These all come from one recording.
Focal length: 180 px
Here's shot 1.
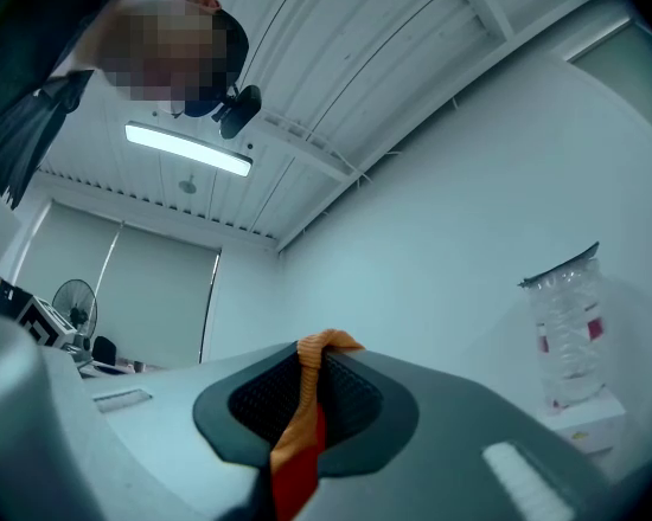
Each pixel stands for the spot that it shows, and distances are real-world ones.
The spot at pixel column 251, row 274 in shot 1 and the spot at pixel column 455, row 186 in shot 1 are two hundred seventy-one centimetres apart.
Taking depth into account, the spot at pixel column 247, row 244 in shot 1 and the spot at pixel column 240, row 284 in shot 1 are sixty-seven centimetres apart.
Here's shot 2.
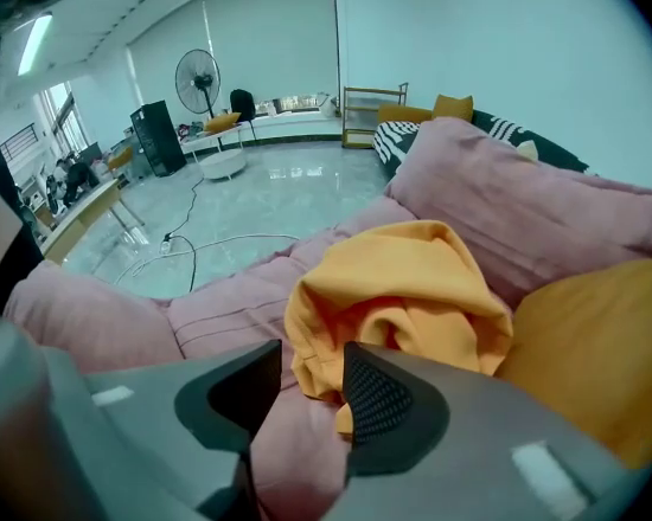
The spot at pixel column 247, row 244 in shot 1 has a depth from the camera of two hundred seventy-five centimetres.
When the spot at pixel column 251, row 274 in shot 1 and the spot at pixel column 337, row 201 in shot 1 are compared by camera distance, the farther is the spot at pixel column 251, row 274 in shot 1.
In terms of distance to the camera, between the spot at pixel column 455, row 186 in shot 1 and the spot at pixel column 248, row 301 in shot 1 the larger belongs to the spot at pixel column 248, row 301 in shot 1.
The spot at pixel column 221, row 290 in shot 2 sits twenty-four centimetres from the camera.
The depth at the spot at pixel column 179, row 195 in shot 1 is one hundred ninety centimetres.
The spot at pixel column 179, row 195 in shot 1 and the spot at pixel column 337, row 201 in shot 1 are two hundred ten centimetres apart.
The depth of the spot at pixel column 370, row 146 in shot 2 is one hundred eighty-one centimetres.
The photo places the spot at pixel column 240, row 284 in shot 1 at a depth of two hundred fifty-one centimetres.
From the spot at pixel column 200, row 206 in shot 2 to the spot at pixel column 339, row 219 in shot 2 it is one hundred thirteen centimetres.
